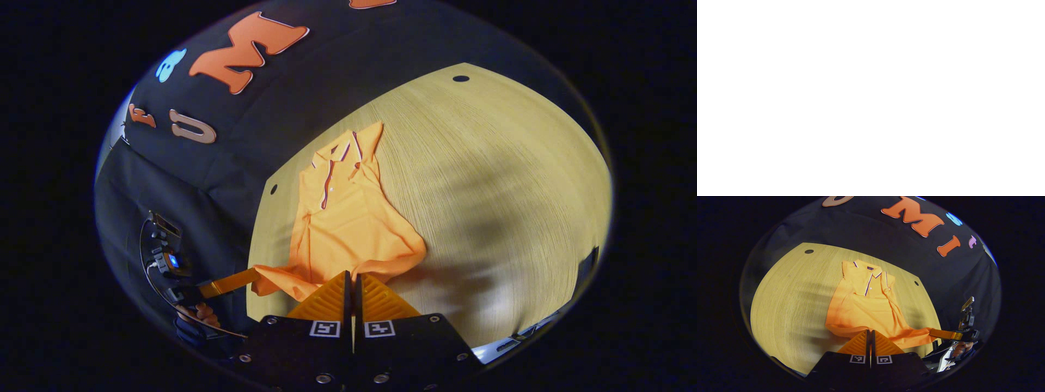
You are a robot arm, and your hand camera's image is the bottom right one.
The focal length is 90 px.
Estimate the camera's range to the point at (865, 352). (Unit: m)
0.079

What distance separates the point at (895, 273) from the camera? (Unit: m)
0.586

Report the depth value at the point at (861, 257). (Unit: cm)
51.4

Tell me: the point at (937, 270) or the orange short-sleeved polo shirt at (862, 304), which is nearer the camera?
orange short-sleeved polo shirt at (862, 304)

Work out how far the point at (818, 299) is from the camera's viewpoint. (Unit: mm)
239

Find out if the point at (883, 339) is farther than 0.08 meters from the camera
yep

